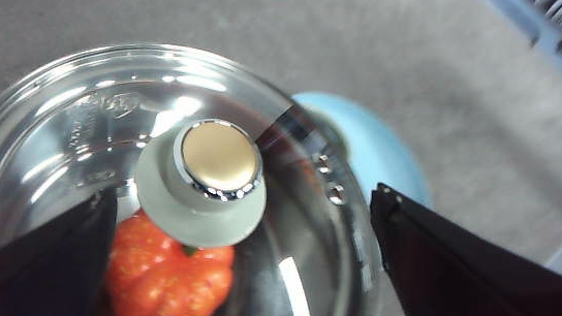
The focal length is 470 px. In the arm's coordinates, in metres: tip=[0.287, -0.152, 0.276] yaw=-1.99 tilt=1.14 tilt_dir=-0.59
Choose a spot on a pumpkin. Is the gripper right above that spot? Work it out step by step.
Pumpkin: at (160, 281)
Going straight down, the gripper lands: below the image
Offset right in the image ~ 0.006 m
Offset up in the image ~ 0.040 m
Image right, in the arm's axes = (cos(yaw), sin(yaw)) = (cos(-1.99), sin(-1.99)) = (-0.407, -0.913)
Image up, in the arm's axes = (-sin(yaw), cos(yaw)) = (0.913, -0.407)
Move = offset right * image right + offset up * image up = 0.006 * (-0.407, -0.913) + 0.040 * (0.913, -0.407) = (0.034, -0.022) m
Goal = tip + move = (0.287, -0.152) + (0.034, -0.022) = (0.321, -0.174) m
Length of the move = sqrt(0.034**2 + (-0.022)**2) = 0.040 m
Lined up (within 0.02 m)? 0.040 >= 0.02, so no
